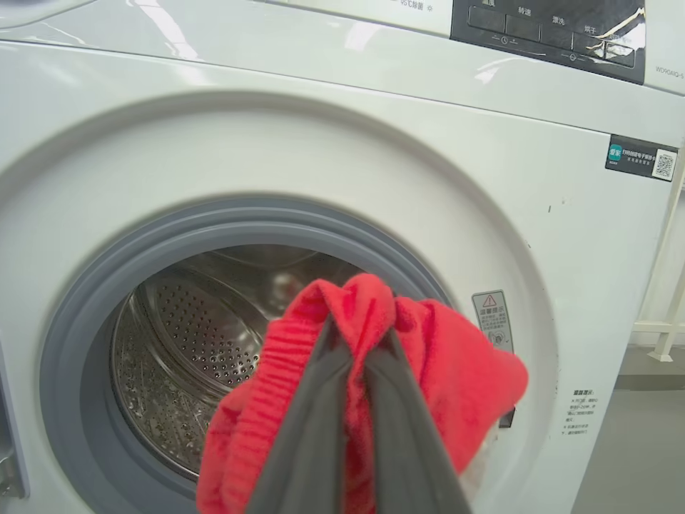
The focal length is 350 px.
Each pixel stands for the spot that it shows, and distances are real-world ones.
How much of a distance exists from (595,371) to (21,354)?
0.42m

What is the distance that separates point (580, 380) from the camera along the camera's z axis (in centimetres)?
25.4

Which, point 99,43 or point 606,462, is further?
point 606,462

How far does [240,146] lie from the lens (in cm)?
21.8

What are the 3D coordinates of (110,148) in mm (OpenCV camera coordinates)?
(-136, -64, 210)

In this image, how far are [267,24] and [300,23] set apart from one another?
0.02 m

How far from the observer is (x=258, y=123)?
0.703 feet

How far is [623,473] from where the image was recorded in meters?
0.90

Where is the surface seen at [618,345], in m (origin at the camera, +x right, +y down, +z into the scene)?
(0.207, 0.066, 0.244)

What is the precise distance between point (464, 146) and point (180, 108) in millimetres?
168

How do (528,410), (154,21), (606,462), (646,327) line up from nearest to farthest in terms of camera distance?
(154,21)
(528,410)
(606,462)
(646,327)

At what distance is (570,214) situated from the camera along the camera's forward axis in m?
0.22

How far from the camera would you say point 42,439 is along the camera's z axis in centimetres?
25.7

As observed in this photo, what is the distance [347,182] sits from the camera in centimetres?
22.3

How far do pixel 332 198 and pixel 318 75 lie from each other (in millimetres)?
70

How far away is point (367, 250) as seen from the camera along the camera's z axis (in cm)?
23.2

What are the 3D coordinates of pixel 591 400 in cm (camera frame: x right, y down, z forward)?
(19.7, 11.3, 25.8)

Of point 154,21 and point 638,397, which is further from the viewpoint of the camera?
point 638,397

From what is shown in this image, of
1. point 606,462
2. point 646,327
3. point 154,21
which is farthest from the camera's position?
point 646,327

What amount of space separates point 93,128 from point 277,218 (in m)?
0.12

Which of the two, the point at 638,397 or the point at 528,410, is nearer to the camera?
the point at 528,410

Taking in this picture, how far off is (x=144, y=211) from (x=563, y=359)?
314 mm

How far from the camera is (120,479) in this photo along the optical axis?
0.28 metres
